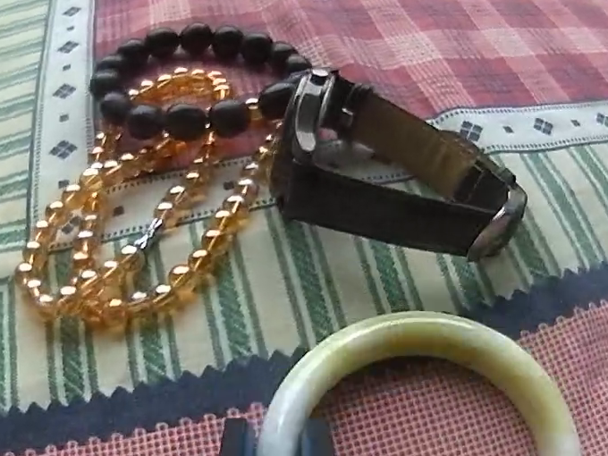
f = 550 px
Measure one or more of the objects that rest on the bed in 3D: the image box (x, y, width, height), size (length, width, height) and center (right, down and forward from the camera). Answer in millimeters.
black leather wristwatch: [271, 69, 256, 192]; [65, 51, 33]; [28, -14, 148] mm

